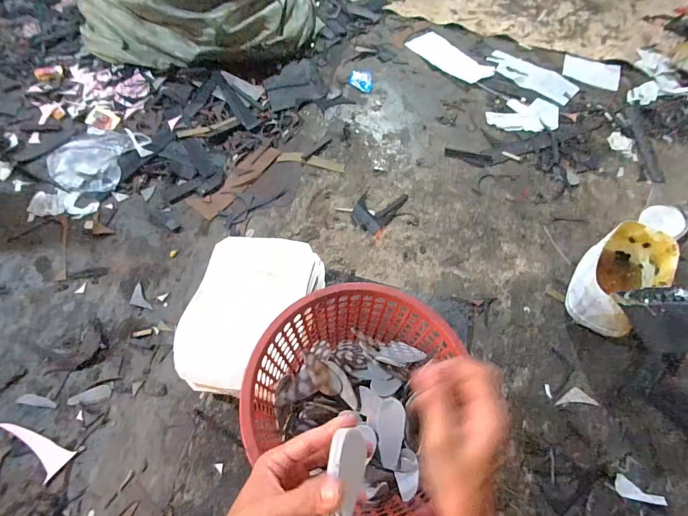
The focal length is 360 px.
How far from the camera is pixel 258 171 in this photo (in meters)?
0.93

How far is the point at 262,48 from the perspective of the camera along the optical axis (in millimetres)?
1077

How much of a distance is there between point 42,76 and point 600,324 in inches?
62.88

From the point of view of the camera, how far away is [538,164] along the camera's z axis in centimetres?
92.0

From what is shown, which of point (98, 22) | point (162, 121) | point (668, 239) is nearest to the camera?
point (668, 239)

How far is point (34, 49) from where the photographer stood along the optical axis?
117.4cm

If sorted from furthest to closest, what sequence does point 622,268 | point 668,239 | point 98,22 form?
1. point 98,22
2. point 622,268
3. point 668,239

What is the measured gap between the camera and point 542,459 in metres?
0.58

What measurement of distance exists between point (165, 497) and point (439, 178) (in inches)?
32.97

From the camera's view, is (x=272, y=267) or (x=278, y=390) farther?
(x=272, y=267)

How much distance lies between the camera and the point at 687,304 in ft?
1.90

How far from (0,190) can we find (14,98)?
35.5cm

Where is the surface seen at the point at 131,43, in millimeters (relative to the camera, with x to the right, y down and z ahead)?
(-640, -647, 1073)

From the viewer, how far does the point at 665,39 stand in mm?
1224

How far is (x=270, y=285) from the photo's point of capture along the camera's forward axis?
2.054 feet

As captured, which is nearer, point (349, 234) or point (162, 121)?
point (349, 234)

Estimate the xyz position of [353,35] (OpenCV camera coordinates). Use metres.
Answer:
(0.033, -0.750, 1.201)

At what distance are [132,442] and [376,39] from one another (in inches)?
50.82

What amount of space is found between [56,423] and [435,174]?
0.94 metres

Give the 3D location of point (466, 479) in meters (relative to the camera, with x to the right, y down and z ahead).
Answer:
(0.098, 0.177, 0.285)

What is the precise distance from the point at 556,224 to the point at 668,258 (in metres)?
0.22

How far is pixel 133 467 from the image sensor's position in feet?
1.94

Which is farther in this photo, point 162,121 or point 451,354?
point 162,121
